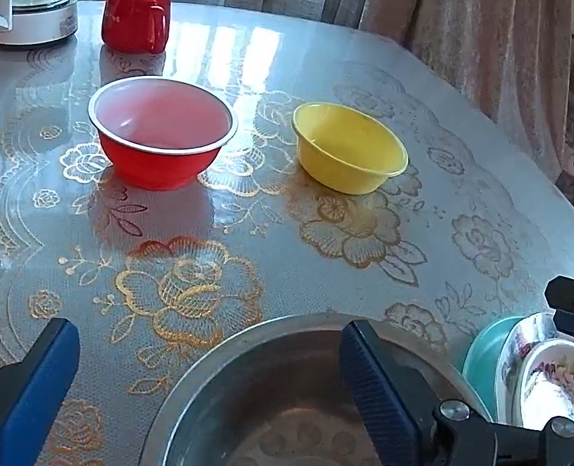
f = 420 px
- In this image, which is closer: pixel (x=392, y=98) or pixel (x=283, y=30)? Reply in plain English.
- Should be pixel (x=392, y=98).
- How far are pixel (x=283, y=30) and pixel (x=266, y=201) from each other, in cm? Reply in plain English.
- Close to 48.9 centimeters.
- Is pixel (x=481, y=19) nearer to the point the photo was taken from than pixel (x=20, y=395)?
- No
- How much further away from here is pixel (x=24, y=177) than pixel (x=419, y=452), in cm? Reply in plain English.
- My estimate is 19.8 centimeters.
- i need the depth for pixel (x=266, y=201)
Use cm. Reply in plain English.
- Close to 33.9 centimeters.
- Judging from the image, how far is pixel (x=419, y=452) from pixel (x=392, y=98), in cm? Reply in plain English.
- ~59.5 centimeters
